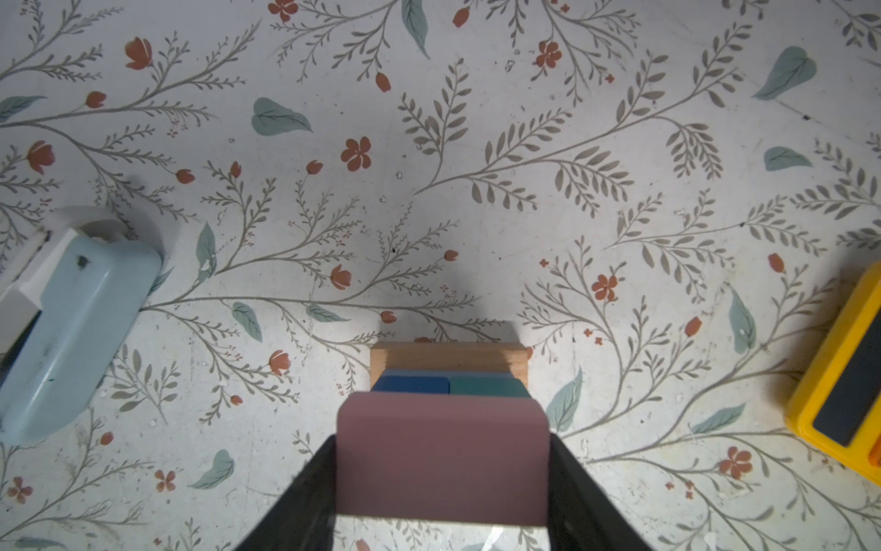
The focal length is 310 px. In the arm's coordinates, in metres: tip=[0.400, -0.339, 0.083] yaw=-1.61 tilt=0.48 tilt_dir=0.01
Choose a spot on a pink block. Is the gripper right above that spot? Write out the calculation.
Pink block: at (441, 430)
Going straight down, the gripper lands at: (438, 454)
Error right in the image ≈ 0.001 m
Error up in the image ≈ 0.011 m
Image right, in the arm's axes = (cos(yaw), sin(yaw)) = (cos(-1.61), sin(-1.61)) = (-0.039, -0.999)
Image up, in the arm's axes = (-sin(yaw), cos(yaw)) = (0.999, -0.039)
Move = error right · image right + error up · image up = 0.001 · (-0.039, -0.999) + 0.011 · (0.999, -0.039) = (0.011, -0.001) m
Goal = tip + move = (0.400, -0.339) + (0.011, -0.001) = (0.411, -0.340) m
Distance to move = √(0.011² + (-0.001)²) = 0.011 m
Lined up (within 0.02 m)? 0.011 < 0.02, so yes
